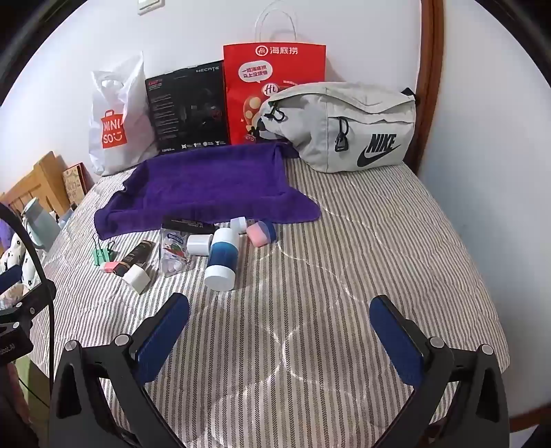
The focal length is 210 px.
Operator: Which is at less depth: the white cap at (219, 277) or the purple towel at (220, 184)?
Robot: The white cap is closer.
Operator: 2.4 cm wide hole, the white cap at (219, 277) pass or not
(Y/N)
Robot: N
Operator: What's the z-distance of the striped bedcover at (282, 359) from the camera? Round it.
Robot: Its depth is about 19 cm.
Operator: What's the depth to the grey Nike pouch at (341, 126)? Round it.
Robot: 34 cm or so.
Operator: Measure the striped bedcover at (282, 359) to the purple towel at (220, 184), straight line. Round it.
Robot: Estimated: 32 cm.
